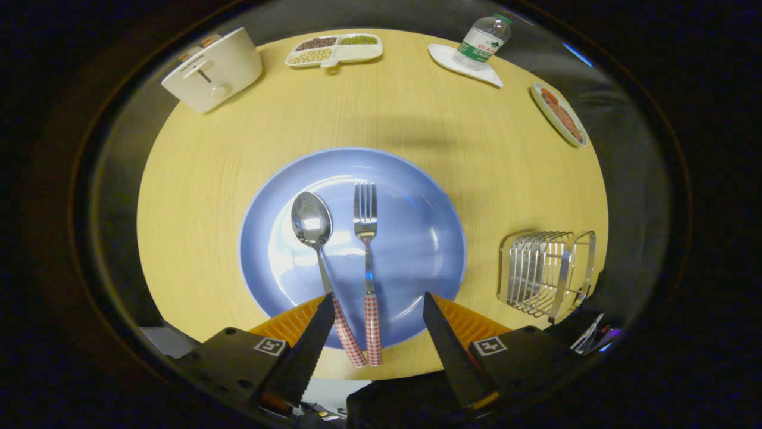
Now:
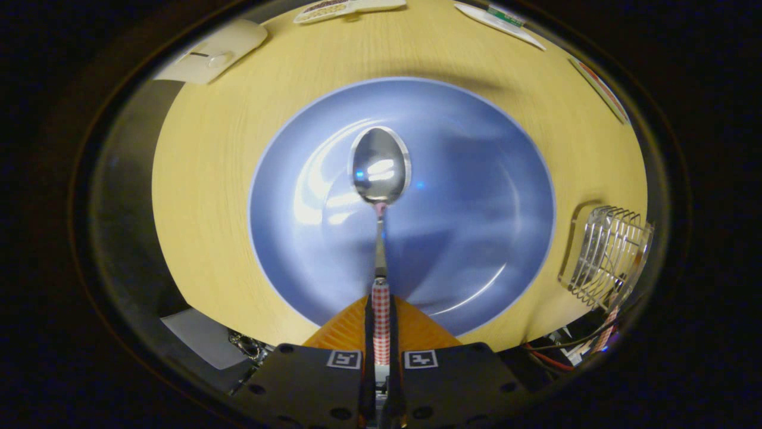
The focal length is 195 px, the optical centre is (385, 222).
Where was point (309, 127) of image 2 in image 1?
[291, 184]
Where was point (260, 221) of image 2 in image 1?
[251, 250]
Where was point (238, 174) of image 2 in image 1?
[230, 210]
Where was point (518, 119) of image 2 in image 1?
[449, 173]
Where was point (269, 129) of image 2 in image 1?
[259, 178]
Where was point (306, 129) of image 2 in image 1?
[289, 185]
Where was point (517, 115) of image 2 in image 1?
[448, 170]
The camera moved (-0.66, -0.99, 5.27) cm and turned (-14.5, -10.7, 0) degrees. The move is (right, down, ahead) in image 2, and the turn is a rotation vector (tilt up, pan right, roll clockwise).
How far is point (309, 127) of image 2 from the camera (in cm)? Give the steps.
Match in image 1: (291, 184)
Lens distortion: too large to triangulate
Depth by eye: about 10.5 cm
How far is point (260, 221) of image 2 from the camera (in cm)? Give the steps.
Match in image 1: (251, 250)
Lens distortion: too large to triangulate
Depth by eye: about 11.4 cm
